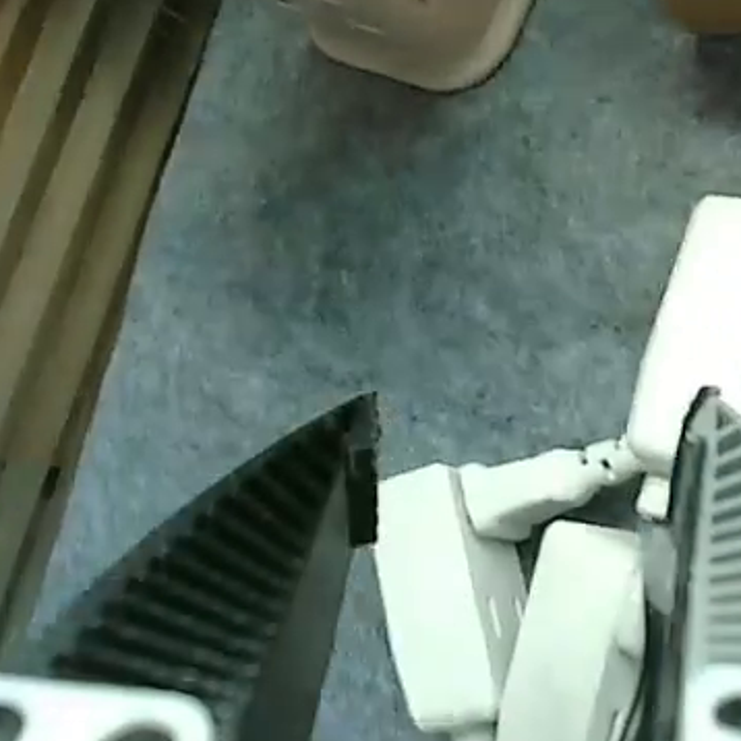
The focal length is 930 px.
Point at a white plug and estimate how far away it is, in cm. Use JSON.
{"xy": [570, 690], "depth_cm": 16.6}
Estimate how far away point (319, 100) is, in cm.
26.6
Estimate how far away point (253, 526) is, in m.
0.10
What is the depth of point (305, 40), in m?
0.27
